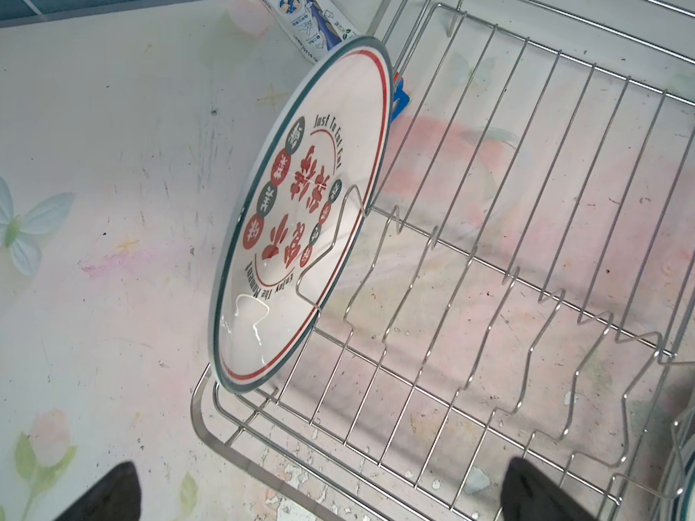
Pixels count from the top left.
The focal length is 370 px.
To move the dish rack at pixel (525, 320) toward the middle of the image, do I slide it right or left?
left
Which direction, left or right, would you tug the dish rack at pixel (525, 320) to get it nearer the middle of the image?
left
